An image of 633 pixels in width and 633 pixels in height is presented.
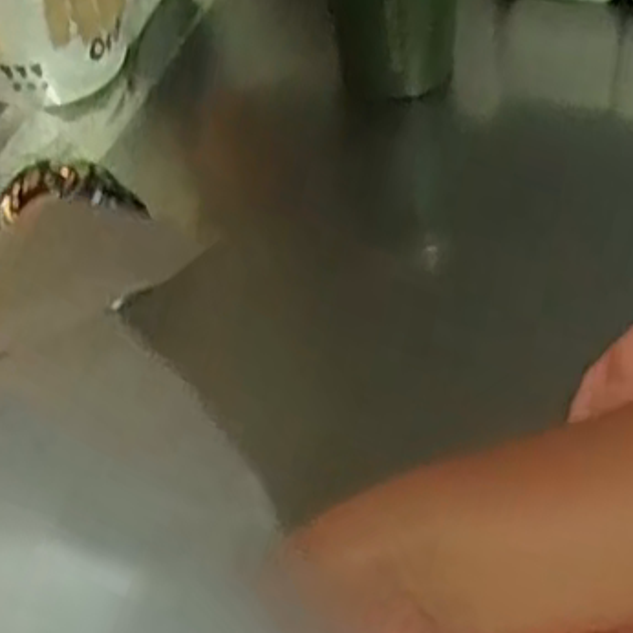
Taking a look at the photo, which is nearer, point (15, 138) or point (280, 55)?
point (15, 138)

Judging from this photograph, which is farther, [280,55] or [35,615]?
[280,55]

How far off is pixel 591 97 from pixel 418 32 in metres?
0.173

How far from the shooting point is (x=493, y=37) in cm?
74.7

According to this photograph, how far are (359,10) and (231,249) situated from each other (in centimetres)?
25.8

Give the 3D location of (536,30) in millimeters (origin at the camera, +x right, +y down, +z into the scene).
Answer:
(148, -192, 731)

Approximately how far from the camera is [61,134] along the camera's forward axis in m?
0.677

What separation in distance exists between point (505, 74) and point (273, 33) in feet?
0.535

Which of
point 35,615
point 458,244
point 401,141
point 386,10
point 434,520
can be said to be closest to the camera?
point 35,615

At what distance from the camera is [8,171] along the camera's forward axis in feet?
2.200

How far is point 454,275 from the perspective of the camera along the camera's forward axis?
0.805 m

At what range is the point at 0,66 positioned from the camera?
0.655 meters

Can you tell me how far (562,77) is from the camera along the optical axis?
2.450ft

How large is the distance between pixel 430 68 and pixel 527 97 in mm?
124

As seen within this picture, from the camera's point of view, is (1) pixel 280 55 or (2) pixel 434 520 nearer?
(2) pixel 434 520

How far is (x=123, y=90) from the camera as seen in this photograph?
678mm

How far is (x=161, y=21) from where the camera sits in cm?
73.9

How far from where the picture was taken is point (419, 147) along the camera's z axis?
2.351ft

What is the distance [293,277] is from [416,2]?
281 mm

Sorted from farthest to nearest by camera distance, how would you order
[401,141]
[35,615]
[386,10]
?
[401,141] → [386,10] → [35,615]

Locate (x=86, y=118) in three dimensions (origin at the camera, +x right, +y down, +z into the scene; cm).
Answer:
(-13.4, -11.7, 67.9)

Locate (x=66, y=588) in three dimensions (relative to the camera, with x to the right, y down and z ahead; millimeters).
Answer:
(-34, 38, 155)

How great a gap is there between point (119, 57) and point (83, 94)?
0.034 meters
